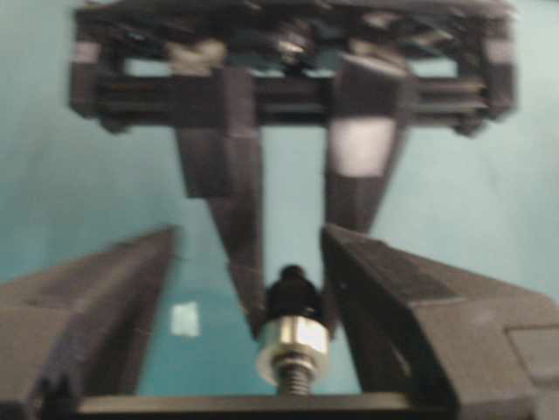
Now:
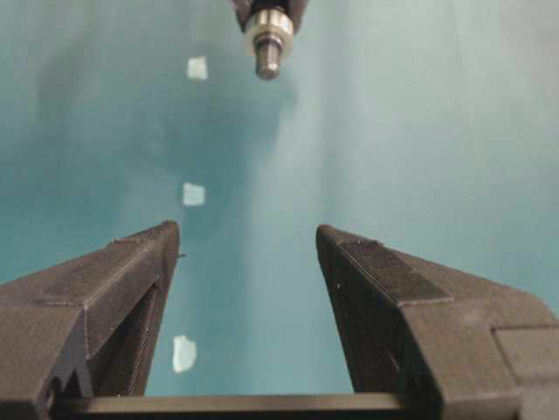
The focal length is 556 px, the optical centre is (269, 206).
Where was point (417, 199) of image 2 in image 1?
out of view
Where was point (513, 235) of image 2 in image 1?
out of view
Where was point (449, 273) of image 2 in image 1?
on the gripper
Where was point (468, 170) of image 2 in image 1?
out of view
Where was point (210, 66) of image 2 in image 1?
[199, 307]
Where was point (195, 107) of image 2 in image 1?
[177, 370]
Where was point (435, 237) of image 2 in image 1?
out of view
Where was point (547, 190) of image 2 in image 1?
out of view
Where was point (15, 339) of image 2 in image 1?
on the gripper
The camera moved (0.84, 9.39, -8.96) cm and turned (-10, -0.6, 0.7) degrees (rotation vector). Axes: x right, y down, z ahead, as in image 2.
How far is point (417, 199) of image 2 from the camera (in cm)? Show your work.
In image 1: out of view, so can't triangulate
Estimated depth: about 34.9 cm
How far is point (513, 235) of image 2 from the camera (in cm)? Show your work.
In image 1: out of view, so can't triangulate
Estimated depth: about 34.7 cm
